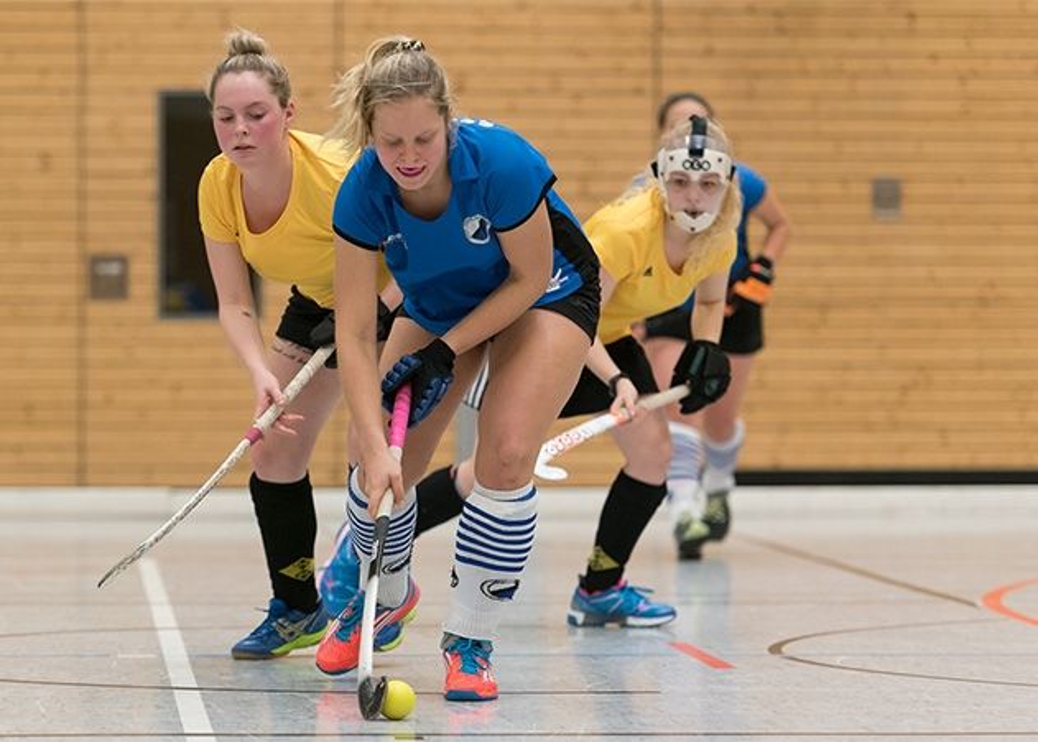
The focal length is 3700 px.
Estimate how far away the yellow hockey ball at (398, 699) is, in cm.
686.7
